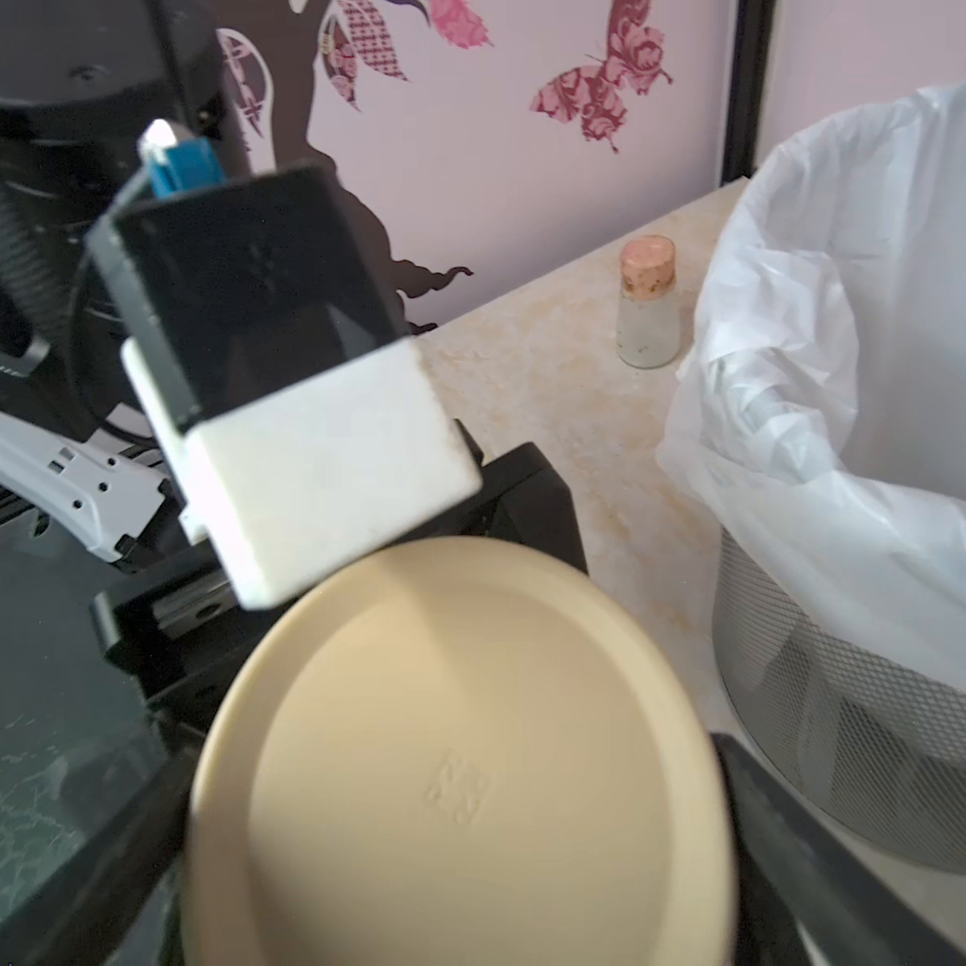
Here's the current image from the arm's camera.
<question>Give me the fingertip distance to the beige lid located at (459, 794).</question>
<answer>0.9 inches</answer>
